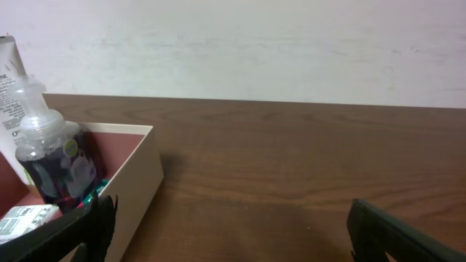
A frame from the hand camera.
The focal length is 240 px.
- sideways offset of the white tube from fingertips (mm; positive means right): -257
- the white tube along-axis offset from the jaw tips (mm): 205
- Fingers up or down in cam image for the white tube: up
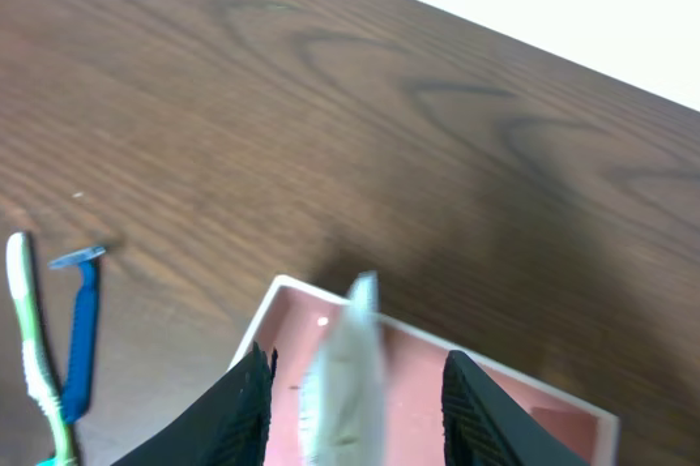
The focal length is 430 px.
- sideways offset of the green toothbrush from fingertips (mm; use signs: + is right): -203
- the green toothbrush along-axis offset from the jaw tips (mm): 128
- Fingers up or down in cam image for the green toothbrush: down
